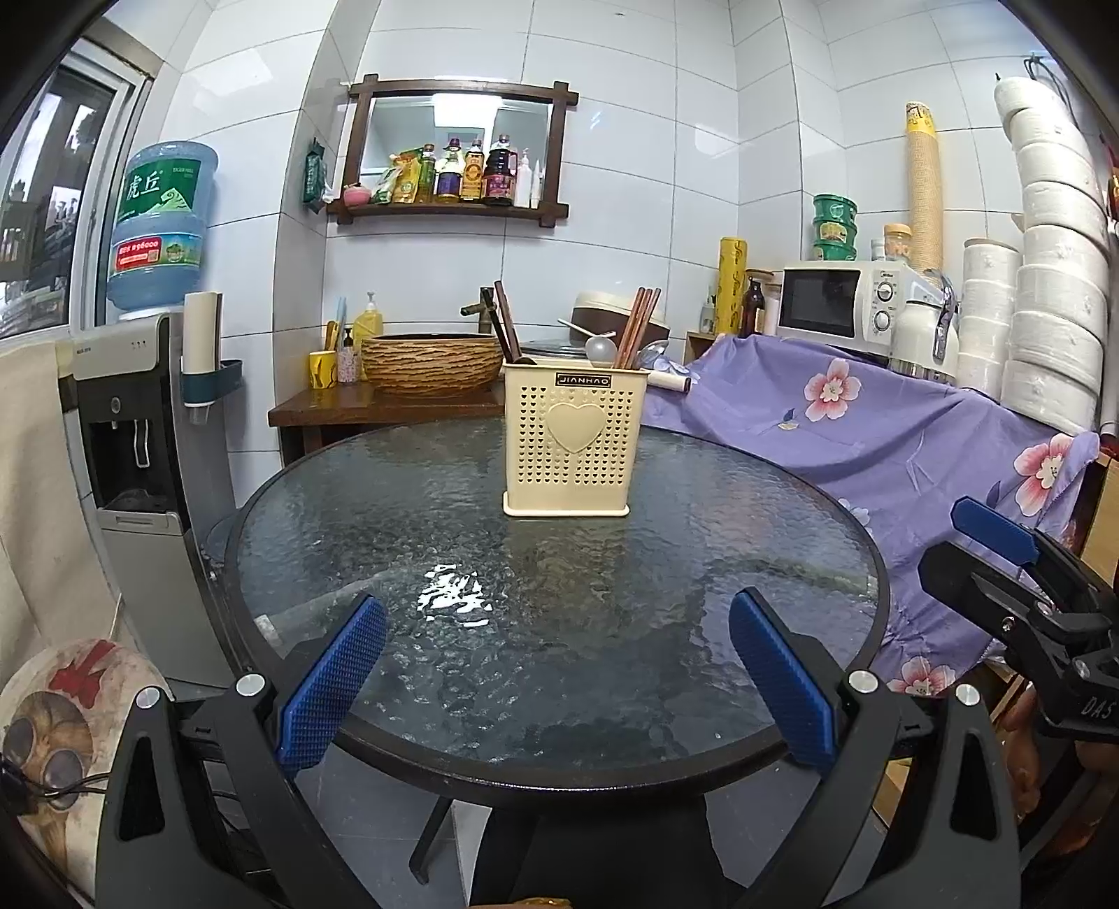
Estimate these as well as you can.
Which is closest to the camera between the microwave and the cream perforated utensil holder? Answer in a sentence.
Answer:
I'd say the cream perforated utensil holder.
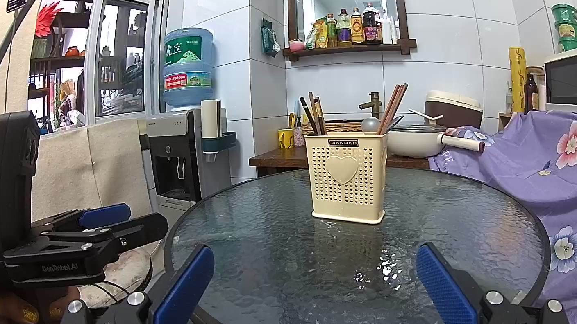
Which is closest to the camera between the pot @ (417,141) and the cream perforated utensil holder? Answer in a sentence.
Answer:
I'd say the cream perforated utensil holder.
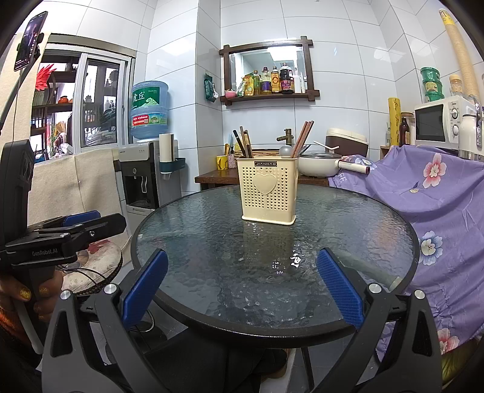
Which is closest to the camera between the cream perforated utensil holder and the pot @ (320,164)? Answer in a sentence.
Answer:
I'd say the cream perforated utensil holder.
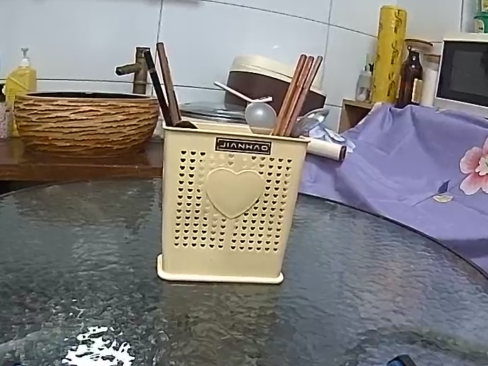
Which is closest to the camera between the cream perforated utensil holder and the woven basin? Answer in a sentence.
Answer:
I'd say the cream perforated utensil holder.
